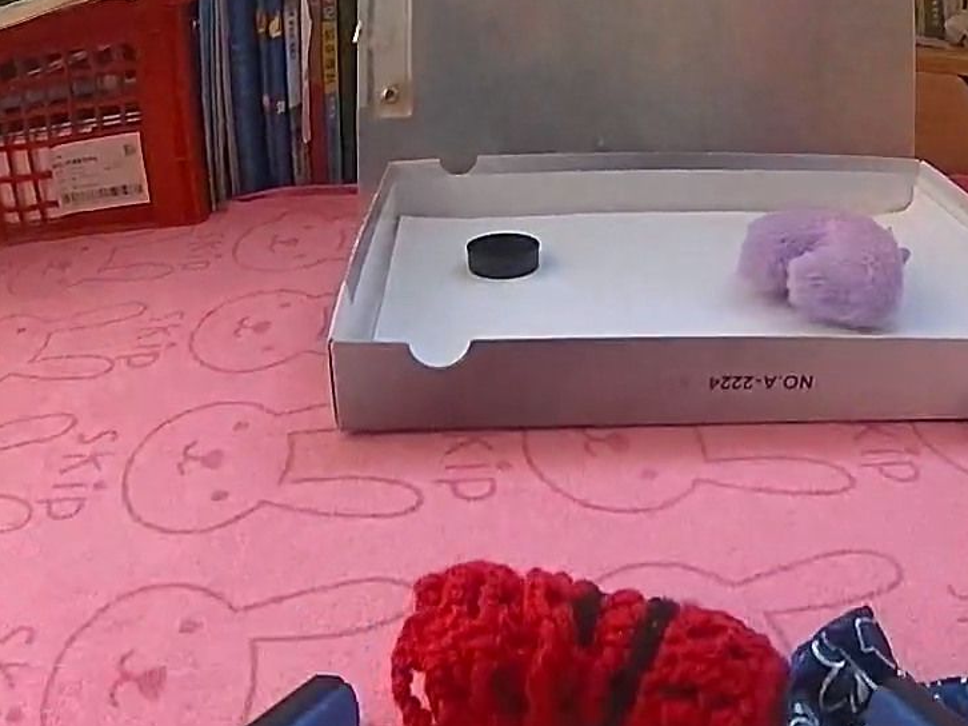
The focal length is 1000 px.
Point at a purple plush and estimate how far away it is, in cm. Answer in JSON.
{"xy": [822, 267], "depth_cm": 40.8}
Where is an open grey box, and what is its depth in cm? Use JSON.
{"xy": [722, 397], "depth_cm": 34.2}
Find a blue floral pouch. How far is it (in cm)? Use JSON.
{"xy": [831, 689], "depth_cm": 19.7}
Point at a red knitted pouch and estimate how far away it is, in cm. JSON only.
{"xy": [592, 679], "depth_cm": 19.6}
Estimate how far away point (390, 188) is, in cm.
49.0
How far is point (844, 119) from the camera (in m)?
0.537
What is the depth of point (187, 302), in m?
0.429
